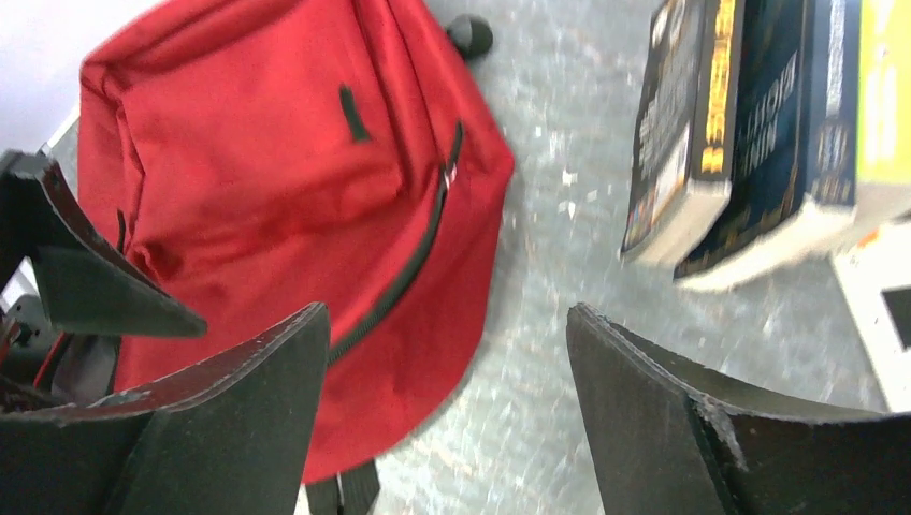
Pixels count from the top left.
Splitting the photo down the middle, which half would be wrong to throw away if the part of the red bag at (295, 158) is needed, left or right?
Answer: Left.
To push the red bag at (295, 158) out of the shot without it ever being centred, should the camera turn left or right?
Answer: Right.
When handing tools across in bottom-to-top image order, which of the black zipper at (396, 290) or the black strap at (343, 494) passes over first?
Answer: The black strap.
